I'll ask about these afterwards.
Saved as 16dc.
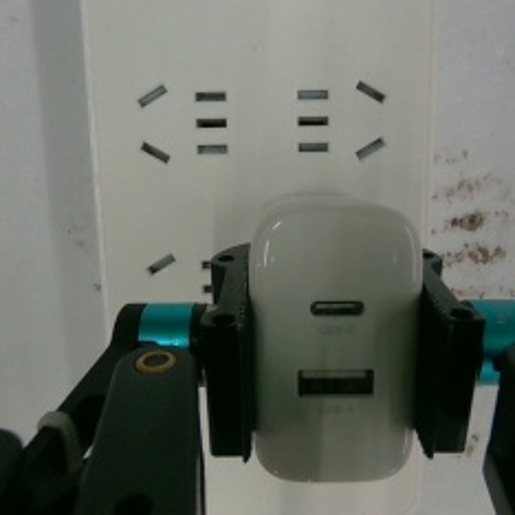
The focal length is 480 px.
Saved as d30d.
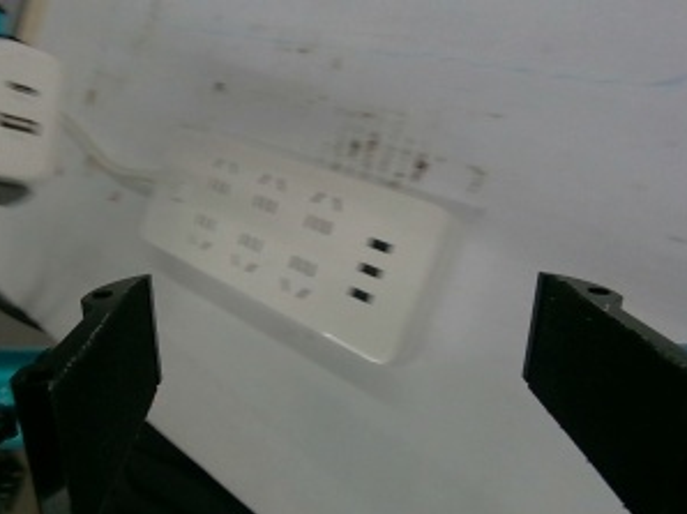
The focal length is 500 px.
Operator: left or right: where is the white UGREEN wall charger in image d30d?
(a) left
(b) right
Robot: a
